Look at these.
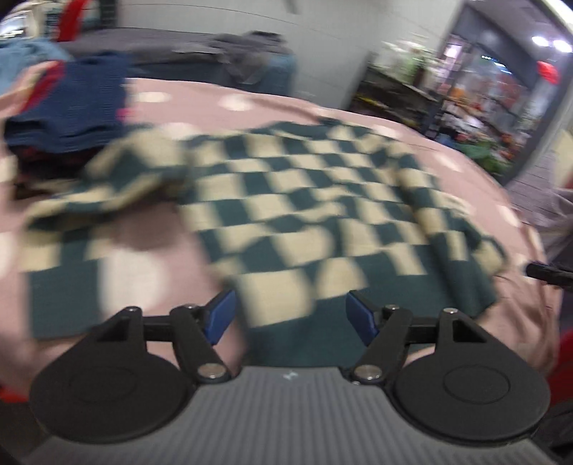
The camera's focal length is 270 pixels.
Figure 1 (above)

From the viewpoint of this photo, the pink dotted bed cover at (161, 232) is 258mm away.
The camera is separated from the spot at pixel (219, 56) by 794mm.
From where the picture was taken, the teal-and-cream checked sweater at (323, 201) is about 356mm away.
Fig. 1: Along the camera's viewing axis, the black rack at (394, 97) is 954mm out.
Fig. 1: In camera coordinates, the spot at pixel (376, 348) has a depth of 69mm.
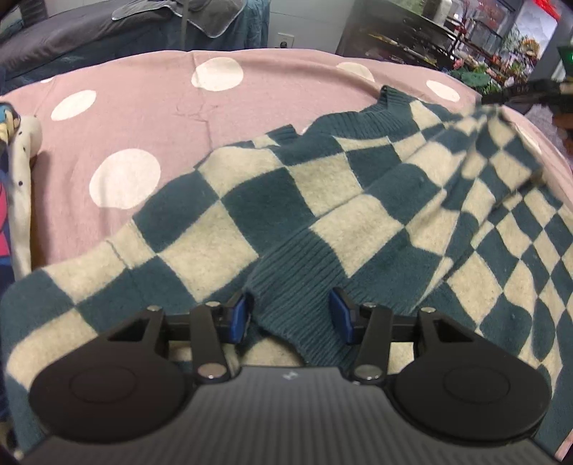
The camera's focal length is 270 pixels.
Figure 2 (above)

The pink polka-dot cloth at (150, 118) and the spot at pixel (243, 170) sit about 139mm from each other.
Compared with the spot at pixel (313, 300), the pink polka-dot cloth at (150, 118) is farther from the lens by 89mm.
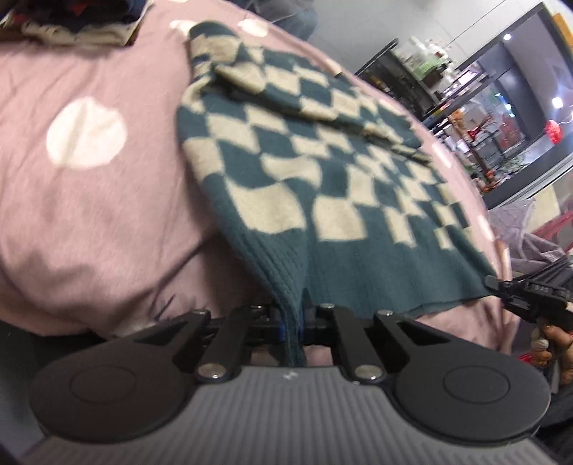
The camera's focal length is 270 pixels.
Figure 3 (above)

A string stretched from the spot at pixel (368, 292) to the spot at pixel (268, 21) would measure 1010mm.
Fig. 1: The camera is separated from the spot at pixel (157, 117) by 432mm.
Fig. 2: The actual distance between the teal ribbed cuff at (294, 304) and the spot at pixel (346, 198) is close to 95mm.
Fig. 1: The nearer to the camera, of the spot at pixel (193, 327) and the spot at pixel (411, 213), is the spot at pixel (193, 327).
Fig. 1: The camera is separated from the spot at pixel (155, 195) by 292mm.
